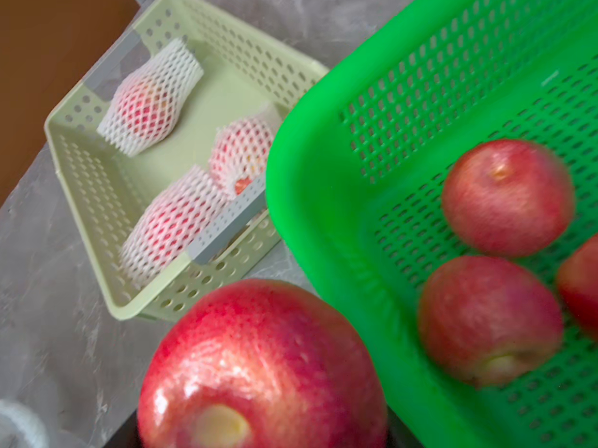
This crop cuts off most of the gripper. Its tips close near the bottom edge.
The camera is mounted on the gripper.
Prompt: I need to center on the green basket at x=311, y=215. Shift left or right?
Response: Right.

Prompt: How far does the green basket at x=311, y=215 lie from the point of view of this shot in cm?
Response: ~18 cm.

